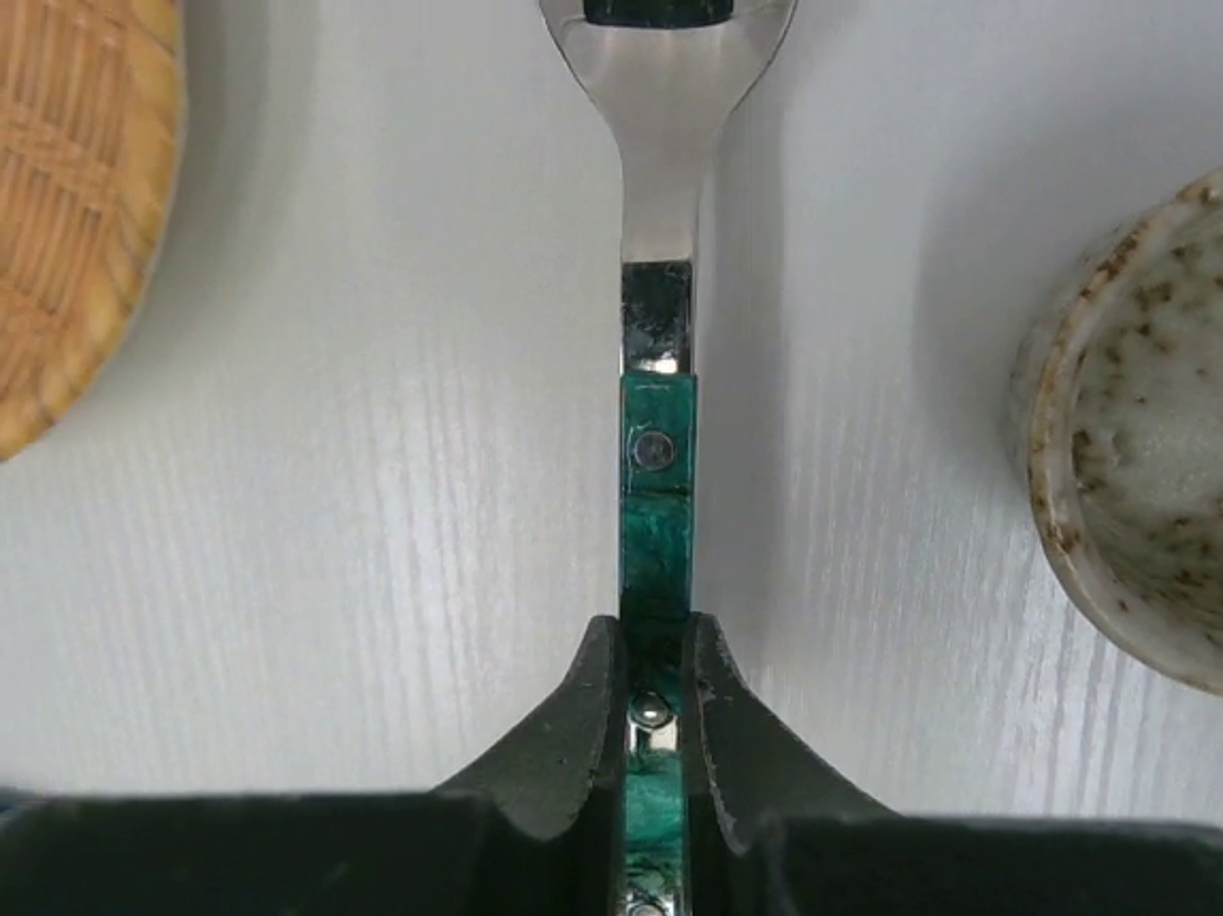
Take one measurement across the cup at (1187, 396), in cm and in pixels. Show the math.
True size ≈ 6.3 cm
Edge pixels: (1187, 186), (1187, 684)
Apparent size = 684 − 186 = 498 px
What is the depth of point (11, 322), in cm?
15.6
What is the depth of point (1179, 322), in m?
0.13
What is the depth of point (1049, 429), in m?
0.11
